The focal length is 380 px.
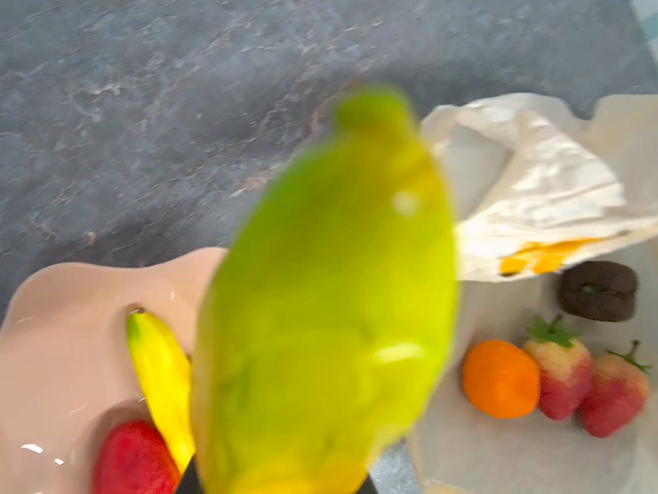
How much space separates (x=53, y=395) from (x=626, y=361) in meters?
0.469

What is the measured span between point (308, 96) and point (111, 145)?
17.0 cm

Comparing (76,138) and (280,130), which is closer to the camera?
(76,138)

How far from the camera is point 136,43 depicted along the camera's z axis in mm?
279

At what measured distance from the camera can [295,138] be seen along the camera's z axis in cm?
32.4

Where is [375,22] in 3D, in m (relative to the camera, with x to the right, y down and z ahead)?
(0.042, -0.204, 0.383)

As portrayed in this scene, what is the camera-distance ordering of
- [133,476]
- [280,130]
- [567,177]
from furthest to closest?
[280,130] → [133,476] → [567,177]

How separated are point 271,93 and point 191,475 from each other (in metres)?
0.299

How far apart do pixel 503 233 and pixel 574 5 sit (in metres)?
0.496

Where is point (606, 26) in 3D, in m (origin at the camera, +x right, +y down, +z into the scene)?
(0.345, -0.260, 0.540)

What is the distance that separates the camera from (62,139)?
24.4 centimetres

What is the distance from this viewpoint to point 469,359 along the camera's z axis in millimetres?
345

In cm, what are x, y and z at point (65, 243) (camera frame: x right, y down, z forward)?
(-18.1, -0.3, 23.4)

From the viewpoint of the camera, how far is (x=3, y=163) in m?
0.226

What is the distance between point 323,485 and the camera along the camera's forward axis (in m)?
0.068

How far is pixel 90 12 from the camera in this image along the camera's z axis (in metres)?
0.268

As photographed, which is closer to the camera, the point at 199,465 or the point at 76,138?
the point at 199,465

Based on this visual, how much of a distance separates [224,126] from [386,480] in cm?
29.5

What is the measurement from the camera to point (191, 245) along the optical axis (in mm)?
271

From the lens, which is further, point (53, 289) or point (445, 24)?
point (445, 24)

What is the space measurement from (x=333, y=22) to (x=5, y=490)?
0.410 m

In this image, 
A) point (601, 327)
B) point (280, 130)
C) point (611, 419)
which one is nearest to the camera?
point (280, 130)

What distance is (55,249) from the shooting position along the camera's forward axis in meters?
0.231
